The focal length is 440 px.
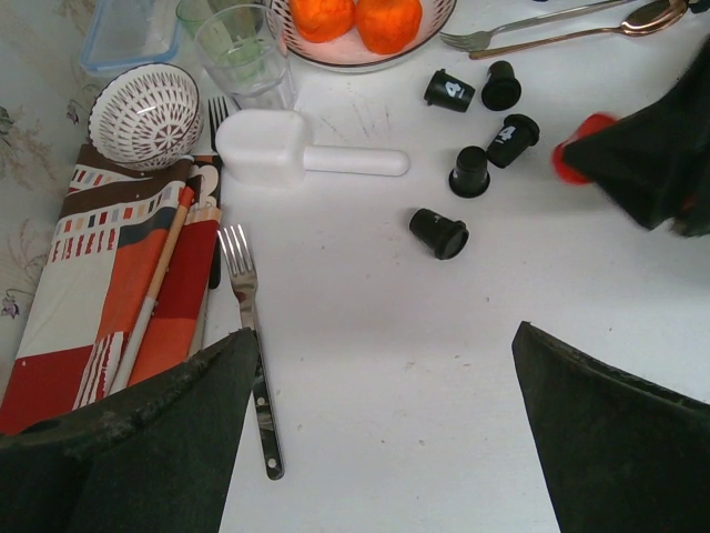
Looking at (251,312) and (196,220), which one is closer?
(251,312)

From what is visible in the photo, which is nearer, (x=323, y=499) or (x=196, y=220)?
(x=323, y=499)

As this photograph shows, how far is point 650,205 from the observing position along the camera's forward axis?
0.241 meters

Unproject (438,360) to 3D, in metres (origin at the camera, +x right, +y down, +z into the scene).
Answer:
(0.066, 0.073, 0.345)

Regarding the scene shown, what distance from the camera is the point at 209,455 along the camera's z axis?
0.345ft

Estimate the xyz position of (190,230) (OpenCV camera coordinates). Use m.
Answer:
(-0.152, -0.035, 0.397)

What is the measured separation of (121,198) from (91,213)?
34 mm

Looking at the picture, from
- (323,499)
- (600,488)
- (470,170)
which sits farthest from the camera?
(470,170)

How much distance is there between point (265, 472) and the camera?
329 mm

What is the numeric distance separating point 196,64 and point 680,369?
0.521 m

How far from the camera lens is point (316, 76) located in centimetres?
48.1

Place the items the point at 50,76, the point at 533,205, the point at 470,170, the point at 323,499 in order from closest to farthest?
1. the point at 323,499
2. the point at 470,170
3. the point at 533,205
4. the point at 50,76

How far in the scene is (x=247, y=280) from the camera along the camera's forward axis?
391 mm

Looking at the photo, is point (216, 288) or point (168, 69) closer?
point (216, 288)

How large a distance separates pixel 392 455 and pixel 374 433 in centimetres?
2.0

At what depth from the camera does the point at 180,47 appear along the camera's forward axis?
1.463 ft

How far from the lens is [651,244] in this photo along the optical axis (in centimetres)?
35.8

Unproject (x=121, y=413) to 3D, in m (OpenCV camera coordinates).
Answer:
(-0.042, 0.026, 0.076)

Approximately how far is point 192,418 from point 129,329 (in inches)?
11.56

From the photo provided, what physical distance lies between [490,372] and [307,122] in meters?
0.305

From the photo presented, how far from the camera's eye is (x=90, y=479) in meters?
0.062

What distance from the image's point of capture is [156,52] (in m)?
0.446

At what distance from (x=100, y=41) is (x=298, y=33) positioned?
8.28 inches
